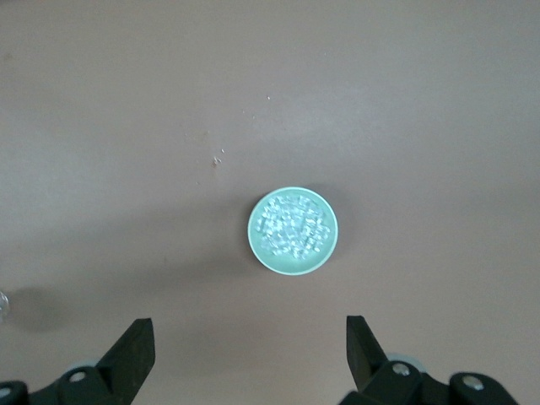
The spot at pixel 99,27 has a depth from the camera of 49.6 cm.
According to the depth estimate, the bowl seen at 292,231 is 51.4 cm from the camera.
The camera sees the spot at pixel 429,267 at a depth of 54.8 cm.
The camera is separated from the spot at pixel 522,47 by 50.1 cm.
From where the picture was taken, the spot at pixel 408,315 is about 55.9 cm away.
